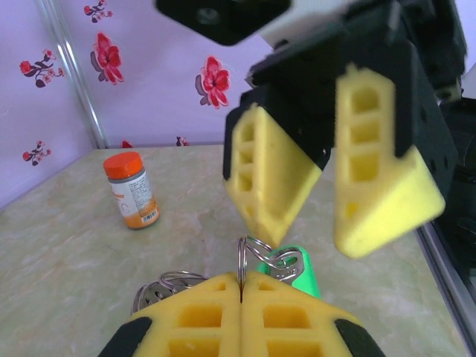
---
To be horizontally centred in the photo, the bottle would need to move right.
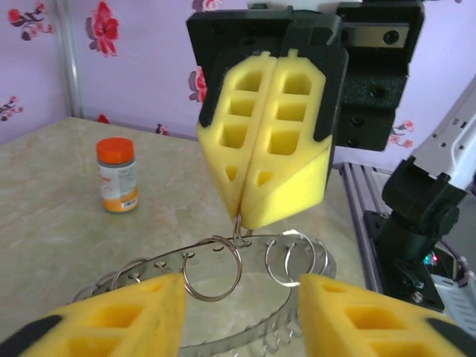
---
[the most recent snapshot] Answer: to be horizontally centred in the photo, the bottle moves right.
